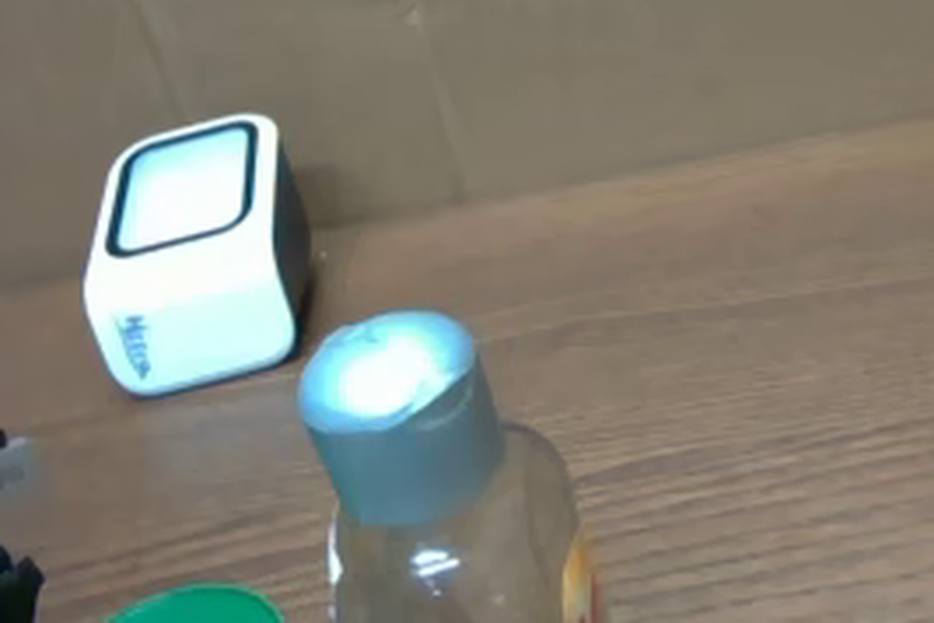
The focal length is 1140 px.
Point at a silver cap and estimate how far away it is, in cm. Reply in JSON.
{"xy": [397, 400], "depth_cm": 18.3}
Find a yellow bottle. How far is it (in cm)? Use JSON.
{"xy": [467, 593], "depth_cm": 19.3}
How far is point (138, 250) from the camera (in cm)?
52.9
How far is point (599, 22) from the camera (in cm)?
61.1
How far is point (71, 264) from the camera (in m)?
0.704
